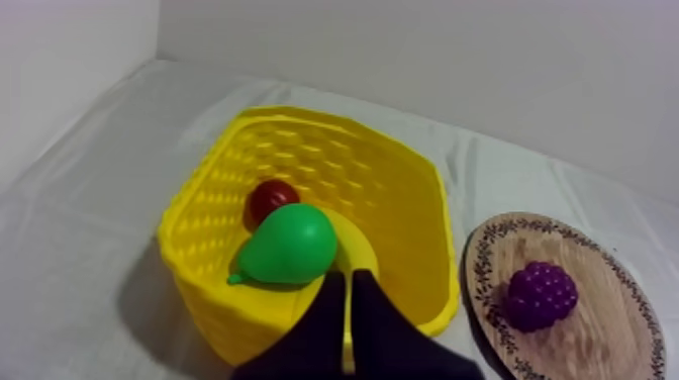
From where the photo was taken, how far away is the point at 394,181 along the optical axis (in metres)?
0.374

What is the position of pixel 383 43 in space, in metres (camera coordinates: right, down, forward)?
(0.078, -0.262, 0.649)

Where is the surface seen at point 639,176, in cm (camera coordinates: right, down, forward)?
(67.1, -3.8, 68.5)

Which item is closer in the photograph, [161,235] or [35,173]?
[161,235]

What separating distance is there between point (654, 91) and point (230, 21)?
85.2cm

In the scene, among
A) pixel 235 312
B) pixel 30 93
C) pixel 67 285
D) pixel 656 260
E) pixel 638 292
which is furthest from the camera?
pixel 656 260

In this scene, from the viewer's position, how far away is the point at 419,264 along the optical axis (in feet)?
1.008

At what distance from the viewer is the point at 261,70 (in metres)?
0.700

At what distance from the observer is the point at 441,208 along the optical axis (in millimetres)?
309

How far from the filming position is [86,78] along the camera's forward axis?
0.480 metres

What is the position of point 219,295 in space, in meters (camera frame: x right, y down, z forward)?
(-0.064, 0.055, 0.198)

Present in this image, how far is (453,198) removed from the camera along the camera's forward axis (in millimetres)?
507

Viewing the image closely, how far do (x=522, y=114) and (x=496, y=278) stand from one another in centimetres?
41.0

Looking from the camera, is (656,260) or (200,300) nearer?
(200,300)

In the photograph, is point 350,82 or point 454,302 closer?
point 454,302

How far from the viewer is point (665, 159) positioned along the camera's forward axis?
649 millimetres

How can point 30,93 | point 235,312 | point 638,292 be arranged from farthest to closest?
point 638,292 → point 30,93 → point 235,312

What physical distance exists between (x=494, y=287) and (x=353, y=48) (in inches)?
18.66

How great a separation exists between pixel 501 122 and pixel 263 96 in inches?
17.30

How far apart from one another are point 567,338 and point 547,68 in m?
0.491

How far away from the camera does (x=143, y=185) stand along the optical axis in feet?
1.320

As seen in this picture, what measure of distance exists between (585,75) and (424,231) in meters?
0.549

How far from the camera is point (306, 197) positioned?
409 millimetres
